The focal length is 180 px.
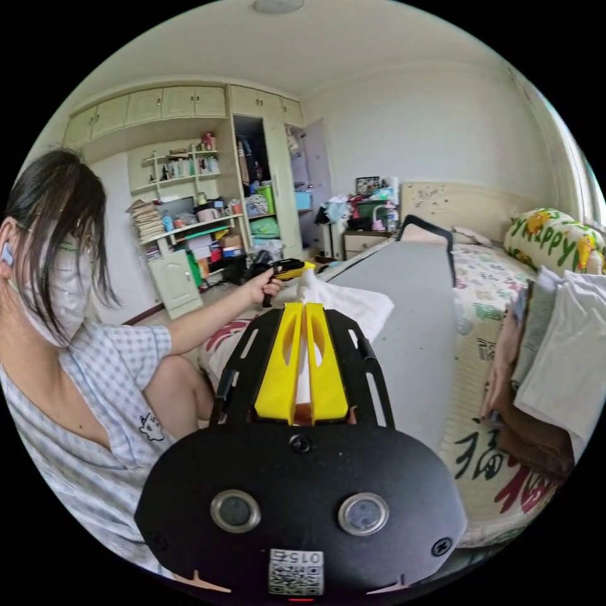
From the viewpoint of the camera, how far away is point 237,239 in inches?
85.86

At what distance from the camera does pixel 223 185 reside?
2051 mm

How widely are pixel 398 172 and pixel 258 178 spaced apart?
192.2 centimetres

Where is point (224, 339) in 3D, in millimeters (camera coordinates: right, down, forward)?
(-195, 90, 429)

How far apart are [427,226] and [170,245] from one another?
2730 mm

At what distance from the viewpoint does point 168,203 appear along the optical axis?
5.485 ft

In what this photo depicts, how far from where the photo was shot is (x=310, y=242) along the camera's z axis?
3.156 metres

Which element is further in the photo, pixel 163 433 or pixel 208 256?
pixel 208 256

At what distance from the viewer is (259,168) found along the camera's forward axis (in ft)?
6.943

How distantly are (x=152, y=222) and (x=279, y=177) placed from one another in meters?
1.794

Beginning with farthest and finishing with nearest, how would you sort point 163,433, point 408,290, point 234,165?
point 234,165 → point 408,290 → point 163,433

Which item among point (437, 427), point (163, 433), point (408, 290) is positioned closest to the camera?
point (437, 427)

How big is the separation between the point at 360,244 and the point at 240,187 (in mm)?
1668

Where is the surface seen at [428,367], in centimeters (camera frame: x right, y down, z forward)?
(24.3, 11.9, 27.6)

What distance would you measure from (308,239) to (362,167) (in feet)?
5.070

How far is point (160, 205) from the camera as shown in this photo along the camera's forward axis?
5.203ft

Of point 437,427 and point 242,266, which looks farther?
point 242,266

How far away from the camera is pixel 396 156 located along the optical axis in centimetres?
164.7

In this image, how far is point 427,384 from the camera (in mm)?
245

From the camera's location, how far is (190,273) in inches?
72.62

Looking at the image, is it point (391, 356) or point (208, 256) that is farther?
point (208, 256)

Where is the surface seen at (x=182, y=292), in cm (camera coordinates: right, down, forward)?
(-139.5, -13.5, 183.0)

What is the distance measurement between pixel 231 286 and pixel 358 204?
2.002m
